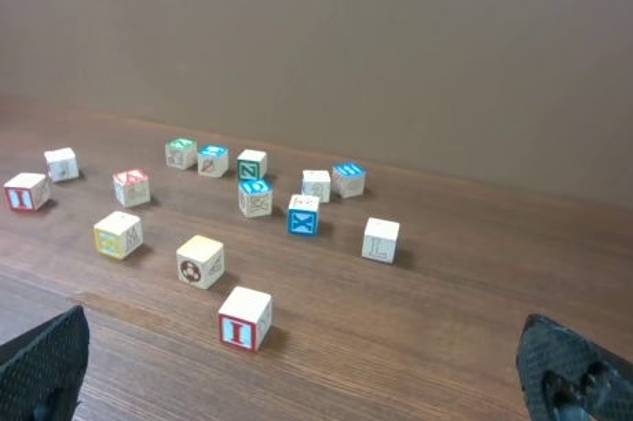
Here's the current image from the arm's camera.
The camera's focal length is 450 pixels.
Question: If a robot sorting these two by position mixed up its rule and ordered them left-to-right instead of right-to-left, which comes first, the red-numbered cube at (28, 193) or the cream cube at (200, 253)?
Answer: The red-numbered cube

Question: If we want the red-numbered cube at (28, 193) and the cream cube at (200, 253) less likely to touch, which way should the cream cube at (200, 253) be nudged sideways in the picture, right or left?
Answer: Right

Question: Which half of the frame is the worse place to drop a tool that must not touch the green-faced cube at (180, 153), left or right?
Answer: Left

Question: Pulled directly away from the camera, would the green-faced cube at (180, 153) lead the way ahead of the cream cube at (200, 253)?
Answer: Yes

